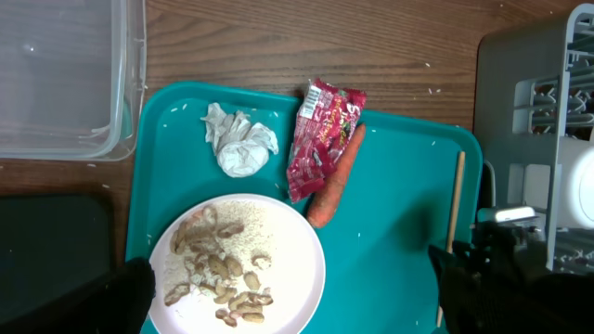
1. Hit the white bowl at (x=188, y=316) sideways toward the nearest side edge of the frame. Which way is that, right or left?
left
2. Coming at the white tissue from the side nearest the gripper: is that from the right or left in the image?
right
